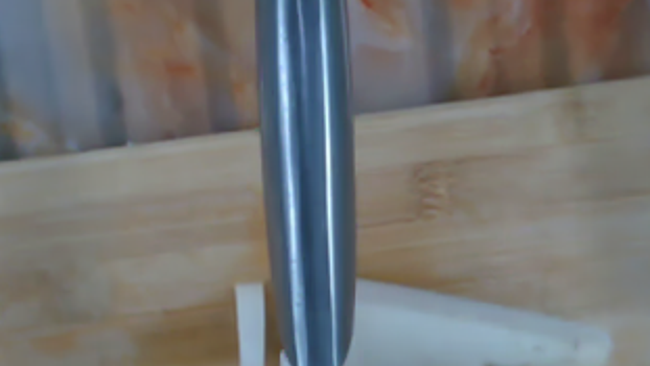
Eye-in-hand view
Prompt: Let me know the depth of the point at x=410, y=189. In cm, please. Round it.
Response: The depth of the point at x=410, y=189 is 33 centimetres.

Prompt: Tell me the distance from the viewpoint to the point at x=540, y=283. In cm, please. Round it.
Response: The point at x=540, y=283 lies at roughly 33 centimetres from the camera.

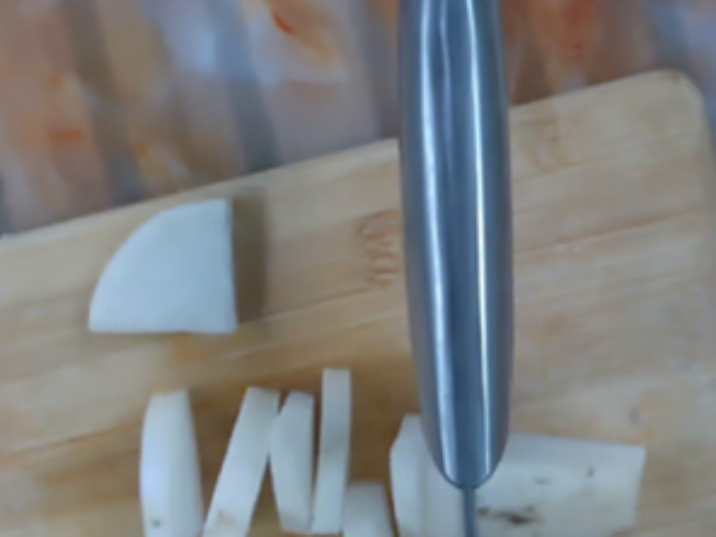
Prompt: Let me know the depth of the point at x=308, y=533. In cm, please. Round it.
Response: The depth of the point at x=308, y=533 is 28 centimetres.

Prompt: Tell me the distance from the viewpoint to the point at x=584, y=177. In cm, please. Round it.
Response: The point at x=584, y=177 lies at roughly 29 centimetres from the camera.

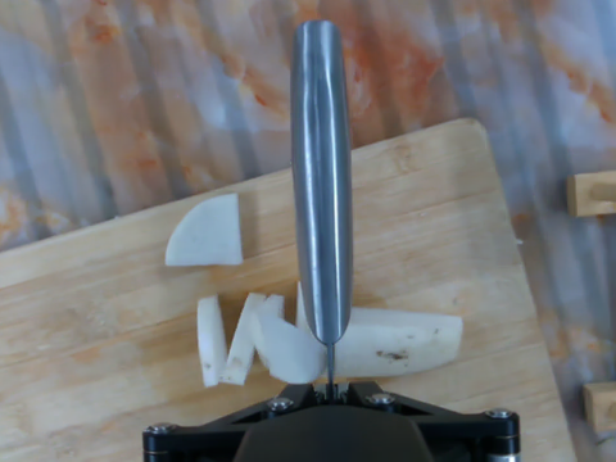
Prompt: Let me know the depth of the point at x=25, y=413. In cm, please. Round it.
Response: The depth of the point at x=25, y=413 is 32 centimetres.

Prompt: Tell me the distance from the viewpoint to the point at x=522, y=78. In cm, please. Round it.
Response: The point at x=522, y=78 lies at roughly 30 centimetres from the camera.

